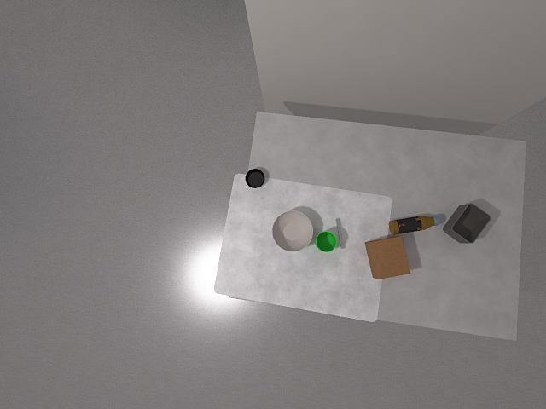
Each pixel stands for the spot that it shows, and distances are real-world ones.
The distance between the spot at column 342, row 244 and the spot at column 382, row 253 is 12 cm.
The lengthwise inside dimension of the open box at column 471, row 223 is 10 cm.
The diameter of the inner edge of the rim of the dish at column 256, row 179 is 6 cm.
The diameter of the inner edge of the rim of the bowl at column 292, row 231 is 12 cm.
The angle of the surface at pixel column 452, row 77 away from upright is 0 degrees.
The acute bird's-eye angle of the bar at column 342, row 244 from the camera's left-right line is 81 degrees.
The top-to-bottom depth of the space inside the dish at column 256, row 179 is 2 cm.
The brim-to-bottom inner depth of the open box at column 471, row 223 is 5 cm.
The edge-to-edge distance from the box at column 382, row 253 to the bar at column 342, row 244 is 7 cm.
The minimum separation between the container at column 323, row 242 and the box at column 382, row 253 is 10 cm.
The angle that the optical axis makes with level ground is 83 degrees.
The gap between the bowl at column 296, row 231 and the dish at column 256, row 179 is 12 cm.
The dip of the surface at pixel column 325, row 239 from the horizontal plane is 1 degree.
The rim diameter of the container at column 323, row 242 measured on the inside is 6 cm.
